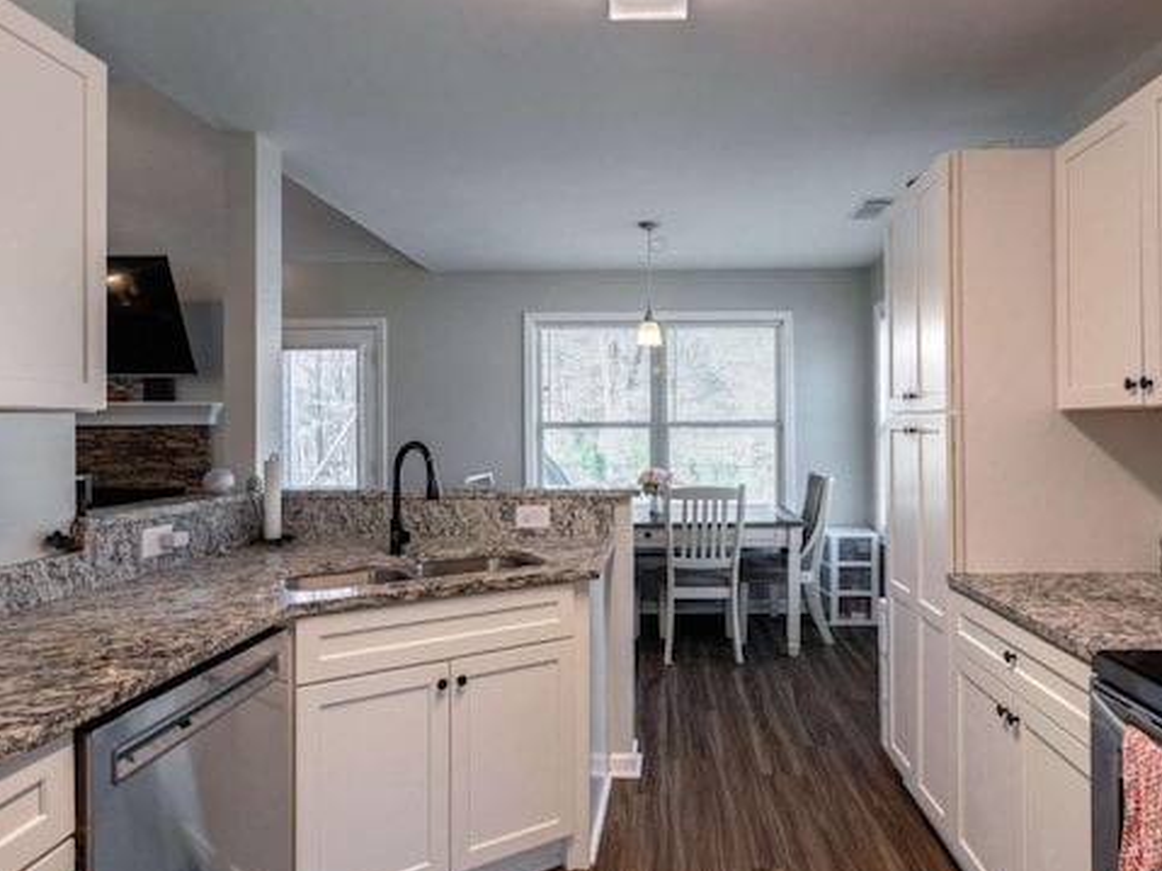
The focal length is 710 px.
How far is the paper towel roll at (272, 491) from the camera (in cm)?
245.7
